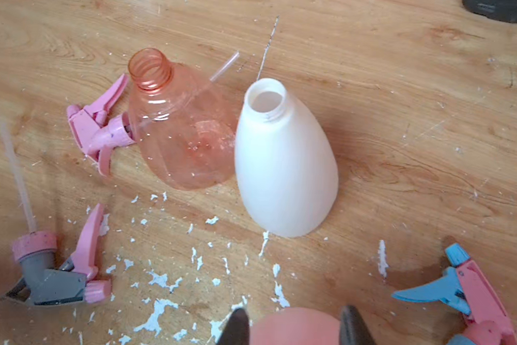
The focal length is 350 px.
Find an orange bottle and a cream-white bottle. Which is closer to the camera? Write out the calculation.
Orange bottle: at (184, 121), depth ≈ 26.6 cm
Cream-white bottle: at (284, 158), depth ≈ 21.8 cm
Compare the depths: 21.8 < 26.6
Closer: cream-white bottle
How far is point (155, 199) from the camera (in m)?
0.334
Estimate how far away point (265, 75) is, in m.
0.400
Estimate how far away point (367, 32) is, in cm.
42.3
